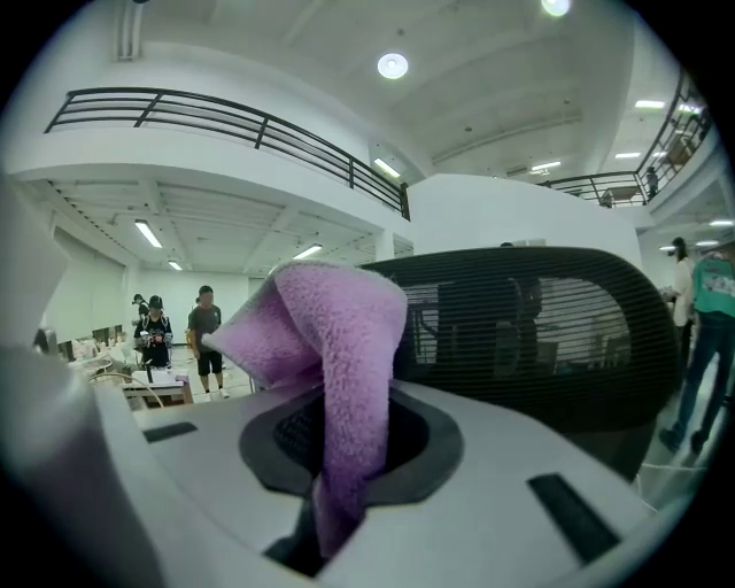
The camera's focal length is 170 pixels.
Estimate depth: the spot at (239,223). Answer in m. ~2.32 meters
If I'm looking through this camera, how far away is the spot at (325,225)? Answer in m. ~2.80 meters
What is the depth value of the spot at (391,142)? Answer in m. ~3.03 meters
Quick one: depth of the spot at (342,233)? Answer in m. ~3.18 meters
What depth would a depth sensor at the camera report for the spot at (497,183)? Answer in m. ~1.92 meters
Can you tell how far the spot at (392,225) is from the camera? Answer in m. ~2.64 meters
